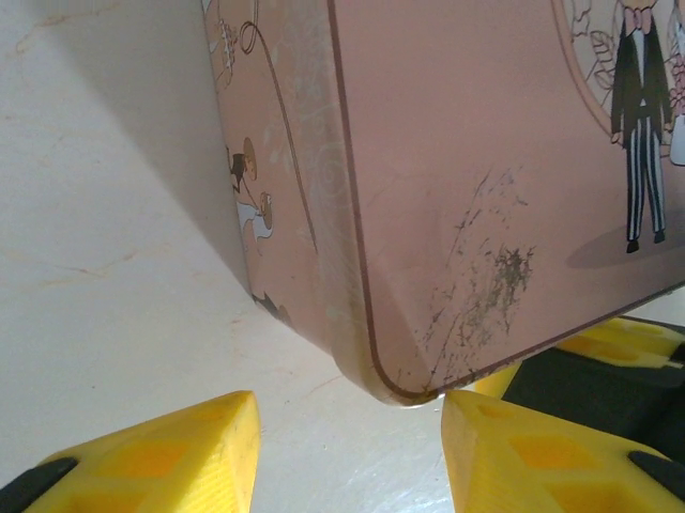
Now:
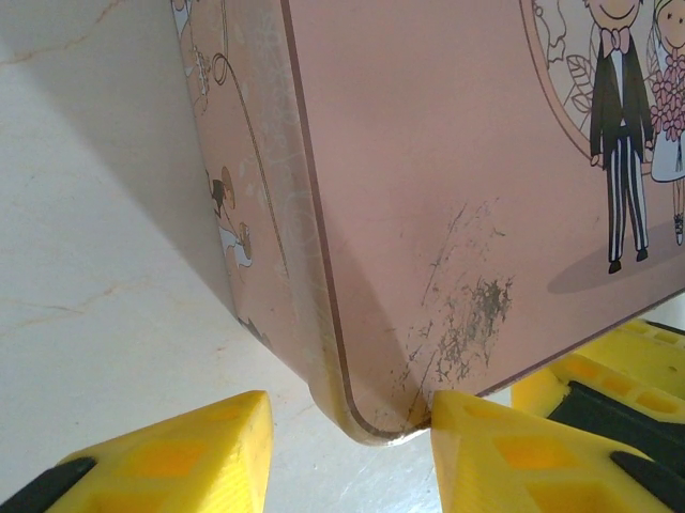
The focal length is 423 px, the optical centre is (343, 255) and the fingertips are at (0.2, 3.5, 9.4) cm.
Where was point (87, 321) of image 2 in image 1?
[106, 285]
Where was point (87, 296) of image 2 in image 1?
[107, 260]
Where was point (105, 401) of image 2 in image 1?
[121, 367]
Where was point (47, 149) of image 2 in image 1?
[74, 112]
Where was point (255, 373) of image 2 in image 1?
[269, 348]
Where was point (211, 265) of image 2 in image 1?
[227, 242]
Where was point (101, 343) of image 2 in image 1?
[119, 309]
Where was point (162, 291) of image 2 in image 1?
[180, 261]
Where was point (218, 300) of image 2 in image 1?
[234, 277]
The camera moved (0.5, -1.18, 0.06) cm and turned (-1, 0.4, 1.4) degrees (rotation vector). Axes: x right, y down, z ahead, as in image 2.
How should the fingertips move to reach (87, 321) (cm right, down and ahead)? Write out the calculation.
Same point in image 1: (106, 285)
Lens distortion: small
With the camera's turn undone = (106, 285) rotated by (1, -0.4, -1.4) degrees = (103, 284)
Disparity in y = 284 - 321 = -37 px
Pixels from centre = 284 - 255 = 29 px
Depth = (focal length * move down - pixels from centre * move ahead) / disparity = (423 * (-1.18) - 29 * 0.06) / (-37) = (-499.14 - 1.74) / (-37) = -500.88 / (-37) = 13.5 cm
Right of the camera = (x - centre x) * depth / focal length = (87 - 343) * 13.5 / 423 = -8.2 cm
Down from the camera = (y - centre y) * depth / focal length = (321 - 255) * 13.5 / 423 = 2.1 cm
From the fingertips = (right, down, depth) - fingertips = (-8.2, 2.1, 13.5) - (0.2, 3.5, 9.4) = (-8.4, -1.4, 4.1) cm
Would the fingertips close on that exact spot? no
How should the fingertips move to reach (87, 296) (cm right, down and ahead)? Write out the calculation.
Same point in image 1: (107, 260)
Lens distortion: small
With the camera's turn undone = (107, 260) rotated by (1, -0.4, -1.4) degrees = (103, 258)
Disparity in y = 258 - 296 = -38 px
Pixels from centre = 258 - 255 = 3 px
Depth = (focal length * move down - pixels from centre * move ahead) / disparity = (423 * (-1.18) - 3 * 0.06) / (-38) = (-499.14 - 0.18) / (-38) = -499.32 / (-38) = 13.1 cm
Right of the camera = (x - centre x) * depth / focal length = (87 - 343) * 13.1 / 423 = -7.9 cm
Down from the camera = (y - centre y) * depth / focal length = (296 - 255) * 13.1 / 423 = 1.3 cm
From the fingertips = (right, down, depth) - fingertips = (-7.9, 1.3, 13.1) - (0.2, 3.5, 9.4) = (-8.1, -2.2, 3.7) cm
Would the fingertips close on that exact spot? no
